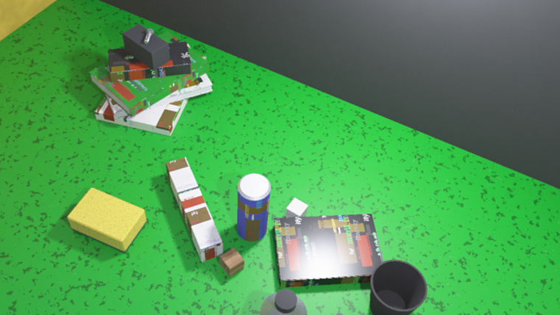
From this vantage point, how far off is the book near (326, 250)? Measure in millimeters. Digits only.
Answer: 966
The sponge near (107, 219) — depth? Measure in millimeters. Digits only.
Answer: 956
Find the depth of the cube near (231, 262). Measure in millimeters. Digits only.
Answer: 934
I'd like the distance from the camera to the point at (111, 37). Measure in millimeters. Digits only.
Answer: 1317
